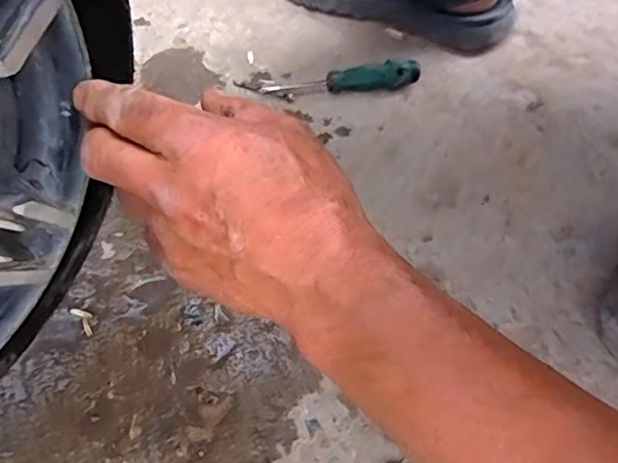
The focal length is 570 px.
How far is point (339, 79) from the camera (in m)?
0.594
